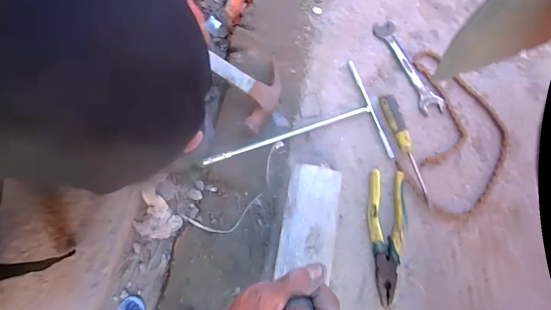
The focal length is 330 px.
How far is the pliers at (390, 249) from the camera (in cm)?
48.8
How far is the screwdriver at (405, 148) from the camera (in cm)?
51.3
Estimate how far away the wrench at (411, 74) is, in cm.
56.1
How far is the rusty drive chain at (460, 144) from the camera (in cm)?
52.7
